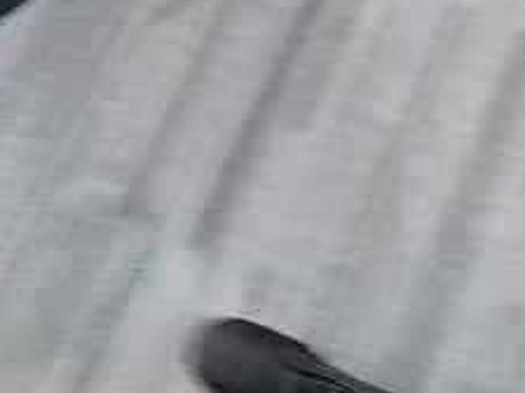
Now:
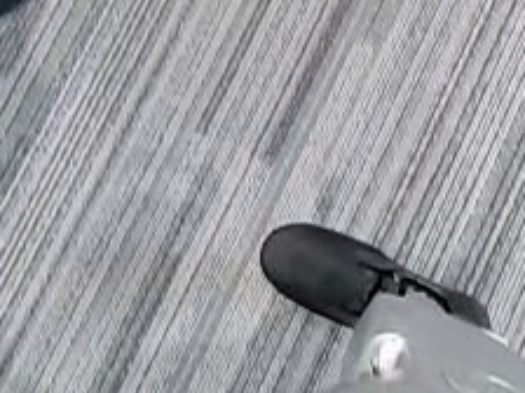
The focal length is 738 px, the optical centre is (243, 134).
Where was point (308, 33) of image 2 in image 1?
[234, 118]
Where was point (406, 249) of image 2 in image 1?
[334, 346]
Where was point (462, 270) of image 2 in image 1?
[388, 368]
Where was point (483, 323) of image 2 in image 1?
out of view
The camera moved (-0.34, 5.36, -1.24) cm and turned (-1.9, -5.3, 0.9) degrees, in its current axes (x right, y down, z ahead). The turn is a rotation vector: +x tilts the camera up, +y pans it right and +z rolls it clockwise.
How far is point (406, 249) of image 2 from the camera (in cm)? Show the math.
Match in image 1: (334, 346)
Lens distortion: small
Without the rotation = (334, 346) rotated by (1.9, 5.3, -0.9) degrees = (406, 321)
Shift in y = 321 − 249 = 72 px
Pixels from centre = 321 − 134 = 187 px
Depth = (focal length × move down − pixels from centre × move ahead) ÷ shift = (738 × 5.36 − 187 × (-1.24)) ÷ 72 = (3955.68 − (-231.88)) ÷ 72 = 4187.56 ÷ 72 = 58.2 cm
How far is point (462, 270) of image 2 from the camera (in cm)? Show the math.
Match in image 1: (388, 368)
Lens distortion: small
Without the rotation = (388, 368) rotated by (1.9, 5.3, -0.9) degrees = (462, 343)
Shift in y = 343 − 270 = 73 px
Pixels from centre = 343 − 134 = 209 px
Depth = (focal length × move down − pixels from centre × move ahead) ÷ shift = (738 × 5.36 − 209 × (-1.24)) ÷ 73 = (3955.68 − (-259.16)) ÷ 73 = 4214.84 ÷ 73 = 57.7 cm
